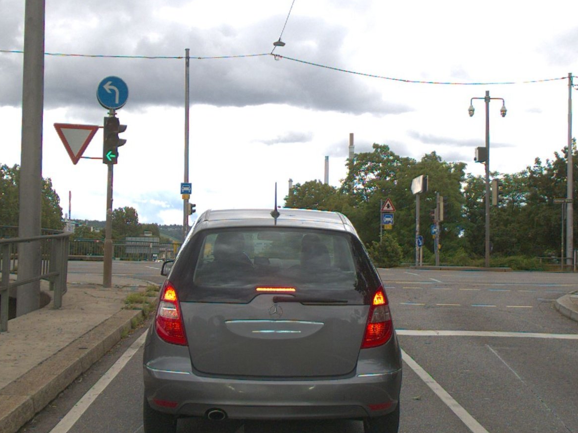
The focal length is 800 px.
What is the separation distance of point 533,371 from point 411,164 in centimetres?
5362

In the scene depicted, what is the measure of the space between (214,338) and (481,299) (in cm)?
1267

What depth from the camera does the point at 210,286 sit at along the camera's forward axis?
5.19m

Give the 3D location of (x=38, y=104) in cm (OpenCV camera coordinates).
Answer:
(-362, -155, 1150)

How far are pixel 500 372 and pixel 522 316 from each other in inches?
228

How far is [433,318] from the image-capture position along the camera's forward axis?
511 inches

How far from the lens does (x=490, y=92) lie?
2972 cm

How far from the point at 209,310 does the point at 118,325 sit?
16.6 ft

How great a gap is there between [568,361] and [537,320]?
13.9 ft

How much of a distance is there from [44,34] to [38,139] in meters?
1.47

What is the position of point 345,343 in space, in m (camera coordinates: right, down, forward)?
(0.36, 0.77, 5.10)

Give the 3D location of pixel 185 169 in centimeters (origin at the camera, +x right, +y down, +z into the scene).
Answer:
(-597, -260, 4615)

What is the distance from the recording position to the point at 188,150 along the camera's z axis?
46273 mm

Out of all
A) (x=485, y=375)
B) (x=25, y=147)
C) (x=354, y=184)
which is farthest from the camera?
(x=354, y=184)

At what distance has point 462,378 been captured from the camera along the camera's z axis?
7851 mm

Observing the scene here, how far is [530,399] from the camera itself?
278 inches

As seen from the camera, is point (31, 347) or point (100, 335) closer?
point (31, 347)

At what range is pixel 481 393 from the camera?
7.27 m

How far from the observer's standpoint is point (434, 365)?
8.55 meters

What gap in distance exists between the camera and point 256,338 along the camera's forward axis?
5060mm

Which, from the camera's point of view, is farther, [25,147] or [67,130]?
[67,130]

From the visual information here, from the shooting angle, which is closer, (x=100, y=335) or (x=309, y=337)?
(x=309, y=337)

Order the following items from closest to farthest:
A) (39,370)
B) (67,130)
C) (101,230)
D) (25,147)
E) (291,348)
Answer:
(291,348) → (39,370) → (25,147) → (67,130) → (101,230)
